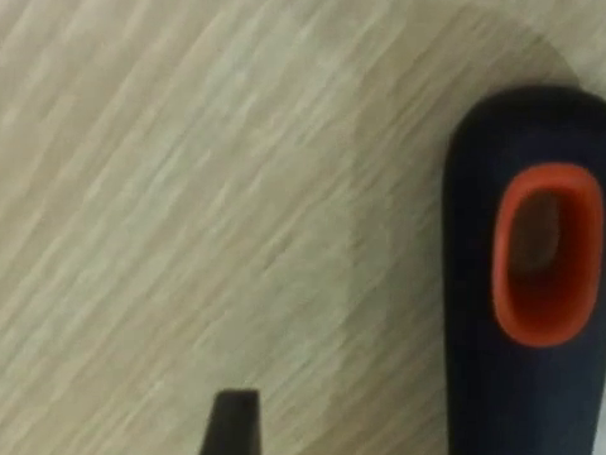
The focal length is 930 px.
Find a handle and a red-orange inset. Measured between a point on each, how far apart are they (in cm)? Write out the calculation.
Handle: pixel (542, 144), depth ~ 16.8 cm
Red-orange inset: pixel (542, 298), depth ~ 18.6 cm
Offset across the image ~ 2.8 cm
Depth offset = 18.6 - 16.8 = 1.8 cm
Distance = sqrt(offset across the image**2 + depth offset**2) = sqrt(2.8**2 + 1.8**2) = 3.3 cm
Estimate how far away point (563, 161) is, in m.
0.168
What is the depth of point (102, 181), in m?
0.192
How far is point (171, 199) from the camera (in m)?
0.195
